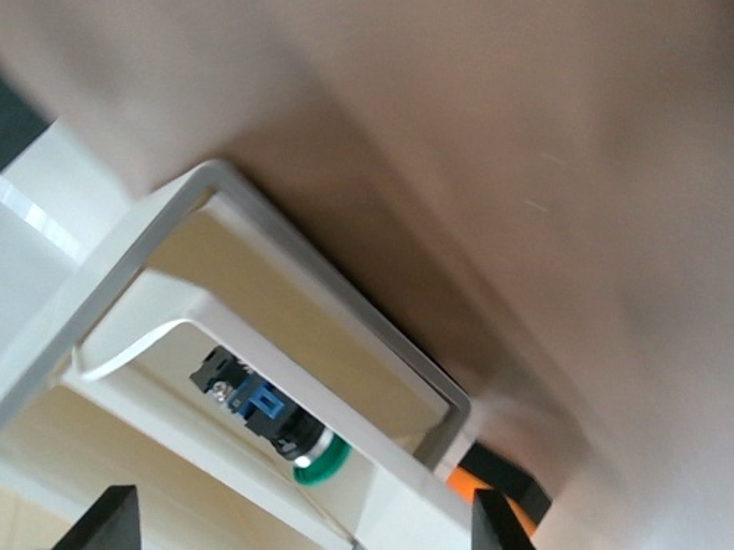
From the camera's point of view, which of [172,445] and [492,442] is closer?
[172,445]

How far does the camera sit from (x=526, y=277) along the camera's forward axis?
23.5cm

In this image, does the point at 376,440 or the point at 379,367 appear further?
the point at 379,367

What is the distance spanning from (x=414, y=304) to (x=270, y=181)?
11.7cm

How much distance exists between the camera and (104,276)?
0.32 meters

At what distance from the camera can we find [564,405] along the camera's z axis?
1.073ft

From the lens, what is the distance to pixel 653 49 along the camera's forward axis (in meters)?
0.12

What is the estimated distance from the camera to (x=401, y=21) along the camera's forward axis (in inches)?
6.39

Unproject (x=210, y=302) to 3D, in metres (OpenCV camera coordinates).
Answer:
(-0.063, 0.011, 0.226)

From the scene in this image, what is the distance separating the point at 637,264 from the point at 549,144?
0.05 m

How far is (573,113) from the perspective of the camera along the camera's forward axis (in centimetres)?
14.9

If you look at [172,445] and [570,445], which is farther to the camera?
[570,445]

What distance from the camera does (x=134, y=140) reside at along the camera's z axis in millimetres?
494

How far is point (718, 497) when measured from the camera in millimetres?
286

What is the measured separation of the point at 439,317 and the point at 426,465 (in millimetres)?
153

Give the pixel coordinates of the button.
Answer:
[285,423]

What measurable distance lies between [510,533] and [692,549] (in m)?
0.35

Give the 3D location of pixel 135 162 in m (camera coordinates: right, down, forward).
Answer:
(-0.233, -0.114, 0.567)
